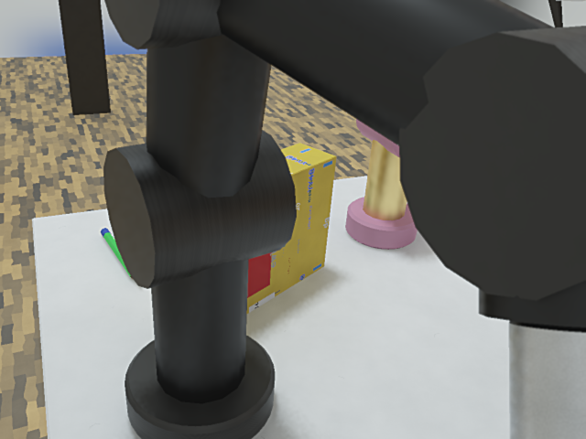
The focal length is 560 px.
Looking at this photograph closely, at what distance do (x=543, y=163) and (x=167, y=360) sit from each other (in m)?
0.339

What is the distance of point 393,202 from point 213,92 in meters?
0.460

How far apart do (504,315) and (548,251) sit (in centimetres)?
3.4

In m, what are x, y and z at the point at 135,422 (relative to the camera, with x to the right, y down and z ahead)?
(-0.129, 0.165, 0.457)

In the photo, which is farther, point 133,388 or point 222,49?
point 133,388

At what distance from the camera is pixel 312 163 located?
613 millimetres

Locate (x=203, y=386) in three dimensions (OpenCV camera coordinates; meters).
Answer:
(-0.071, 0.133, 0.447)

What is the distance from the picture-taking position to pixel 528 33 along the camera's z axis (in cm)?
19.5

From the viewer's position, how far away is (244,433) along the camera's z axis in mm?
456

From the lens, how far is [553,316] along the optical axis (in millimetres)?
201

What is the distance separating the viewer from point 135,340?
566mm

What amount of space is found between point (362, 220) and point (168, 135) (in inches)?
17.53

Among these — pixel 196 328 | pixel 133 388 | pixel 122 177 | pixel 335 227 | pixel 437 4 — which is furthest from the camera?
pixel 335 227

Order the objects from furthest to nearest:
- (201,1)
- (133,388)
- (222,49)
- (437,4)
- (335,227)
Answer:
1. (335,227)
2. (133,388)
3. (222,49)
4. (201,1)
5. (437,4)

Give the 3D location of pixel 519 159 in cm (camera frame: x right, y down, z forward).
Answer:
(7.9, -2.1, 19.7)

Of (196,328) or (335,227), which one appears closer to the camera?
(196,328)

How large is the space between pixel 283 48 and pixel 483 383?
1.368 feet

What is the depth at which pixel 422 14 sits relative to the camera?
0.227m

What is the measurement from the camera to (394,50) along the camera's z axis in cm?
22.9

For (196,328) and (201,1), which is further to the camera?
(196,328)

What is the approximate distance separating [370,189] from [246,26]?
0.496 m

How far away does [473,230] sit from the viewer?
8.70 inches

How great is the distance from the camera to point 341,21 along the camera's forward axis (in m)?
0.239
